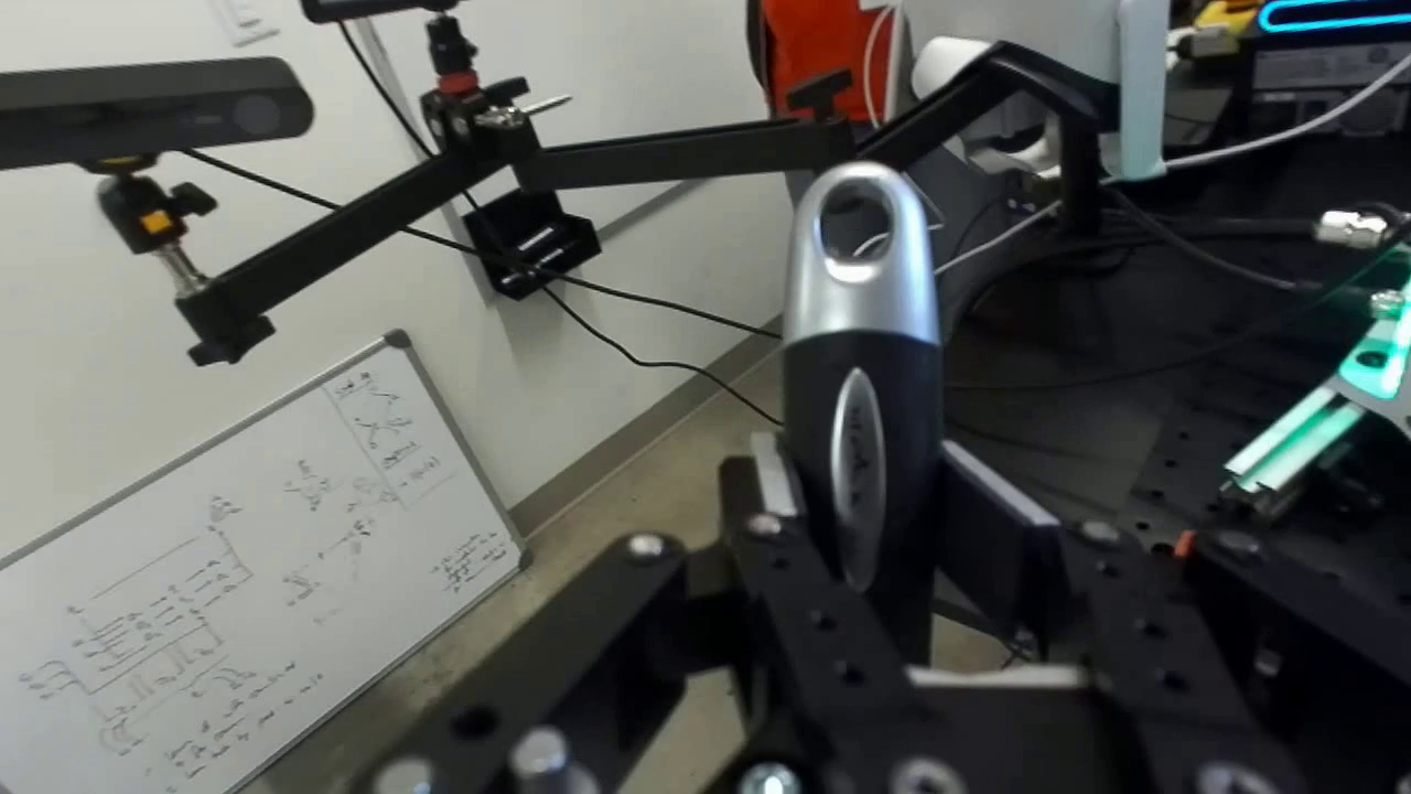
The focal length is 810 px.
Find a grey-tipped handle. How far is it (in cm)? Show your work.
Position in the image: (810, 408)
Edge pixels: (783, 375), (943, 375)
Size in the image = 943 − 783 = 160 px
Physical size ≈ 3.0 cm
Distance from the camera = focal length × physical size / size in the image = 810 × 3.0 / 160 = 15.2 cm
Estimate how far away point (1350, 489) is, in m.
0.39
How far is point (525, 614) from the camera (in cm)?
192.3
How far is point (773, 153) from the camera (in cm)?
47.3
